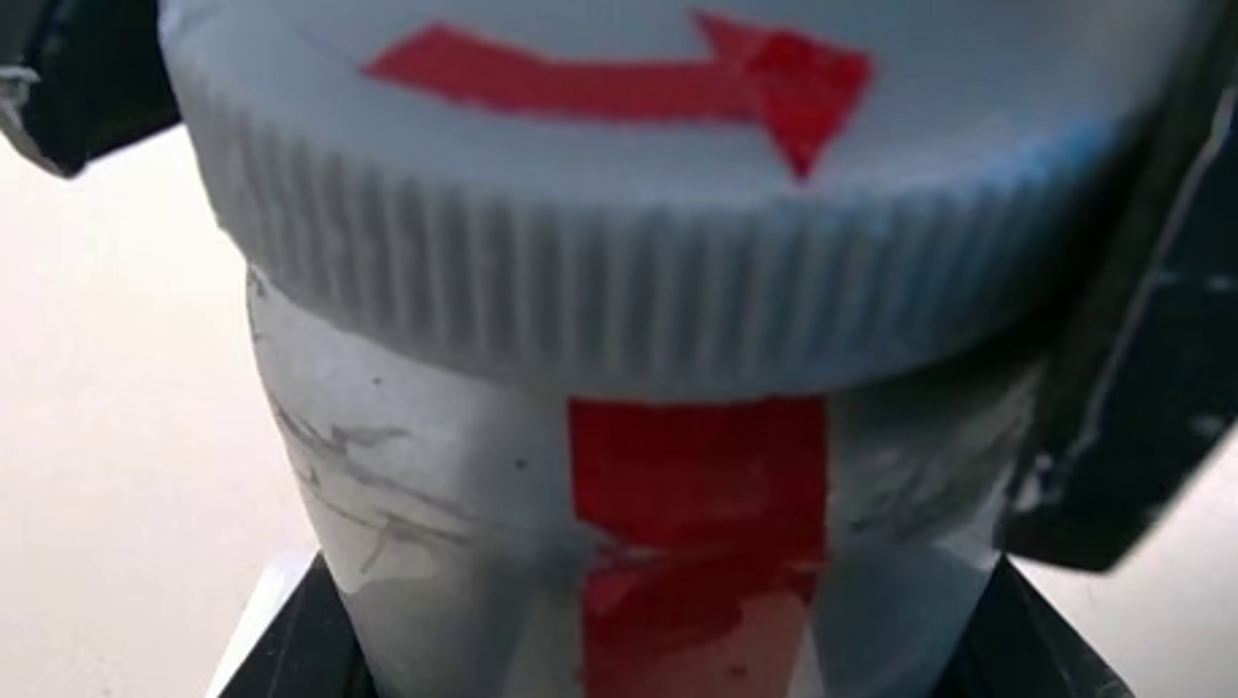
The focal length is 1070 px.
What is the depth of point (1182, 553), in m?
0.298
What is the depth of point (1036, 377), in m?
0.060
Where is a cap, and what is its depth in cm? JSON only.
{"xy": [593, 114], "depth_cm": 4.8}
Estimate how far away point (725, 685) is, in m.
0.070
